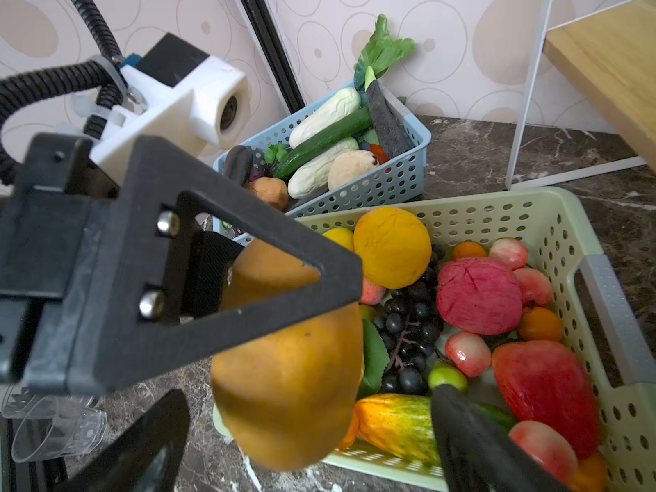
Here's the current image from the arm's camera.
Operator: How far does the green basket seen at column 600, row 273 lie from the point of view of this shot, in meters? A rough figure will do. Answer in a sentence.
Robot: The green basket seen at column 600, row 273 appears at a camera distance of 0.20 m.
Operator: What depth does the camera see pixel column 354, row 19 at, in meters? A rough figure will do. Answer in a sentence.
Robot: Along the camera's viewing axis, pixel column 354, row 19 is 0.45 m out.
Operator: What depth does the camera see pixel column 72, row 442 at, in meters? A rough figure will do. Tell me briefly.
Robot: The depth at pixel column 72, row 442 is 0.32 m.
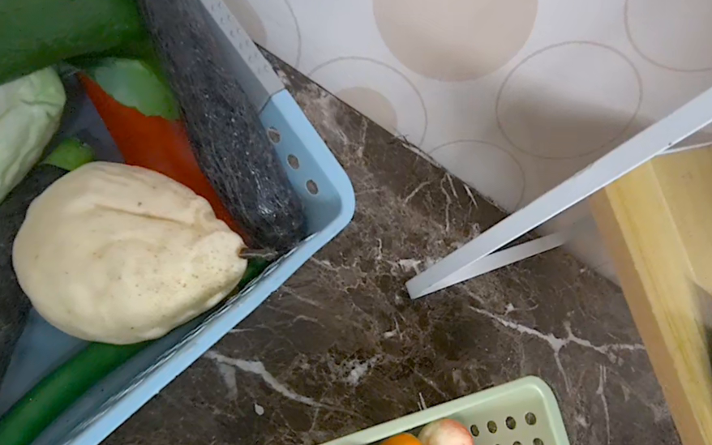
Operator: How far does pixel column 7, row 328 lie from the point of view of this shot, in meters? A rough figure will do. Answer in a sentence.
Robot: Pixel column 7, row 328 appears at a camera distance of 0.23 m.
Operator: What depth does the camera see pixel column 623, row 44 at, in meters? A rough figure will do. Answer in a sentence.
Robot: Along the camera's viewing axis, pixel column 623, row 44 is 0.37 m out.
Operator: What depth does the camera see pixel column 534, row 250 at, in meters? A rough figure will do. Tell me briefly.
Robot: The depth at pixel column 534, row 250 is 0.48 m.
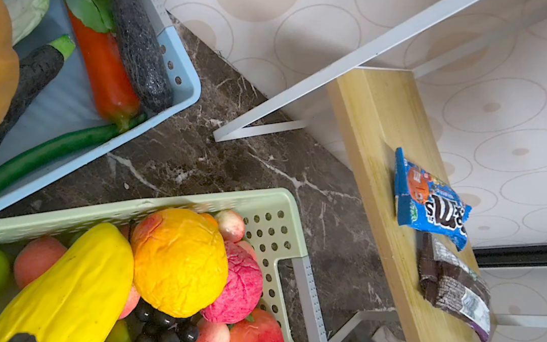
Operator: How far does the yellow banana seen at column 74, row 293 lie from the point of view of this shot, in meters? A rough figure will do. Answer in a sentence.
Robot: The yellow banana seen at column 74, row 293 appears at a camera distance of 0.18 m.
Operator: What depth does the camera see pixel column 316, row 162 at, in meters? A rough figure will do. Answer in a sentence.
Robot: Along the camera's viewing axis, pixel column 316, row 162 is 0.58 m out.
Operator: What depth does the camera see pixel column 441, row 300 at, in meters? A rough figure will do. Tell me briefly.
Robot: The depth at pixel column 441, row 300 is 0.33 m.
